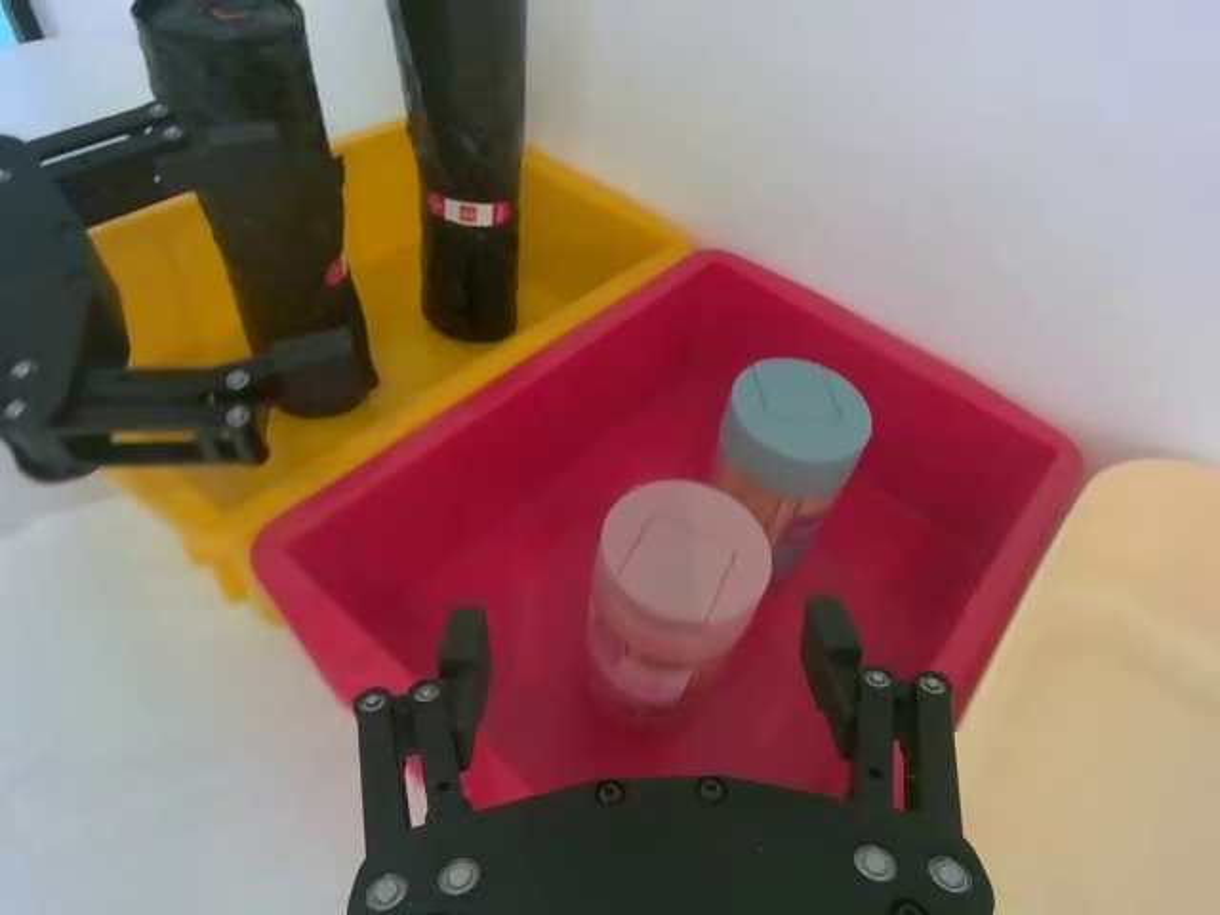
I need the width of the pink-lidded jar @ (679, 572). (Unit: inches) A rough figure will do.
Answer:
About 2 inches
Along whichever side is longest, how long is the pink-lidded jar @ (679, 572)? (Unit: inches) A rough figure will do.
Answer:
About 3 inches
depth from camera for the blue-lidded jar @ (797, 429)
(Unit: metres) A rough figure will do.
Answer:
About 0.25 metres
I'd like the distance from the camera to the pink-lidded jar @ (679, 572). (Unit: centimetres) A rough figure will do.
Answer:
About 20 centimetres
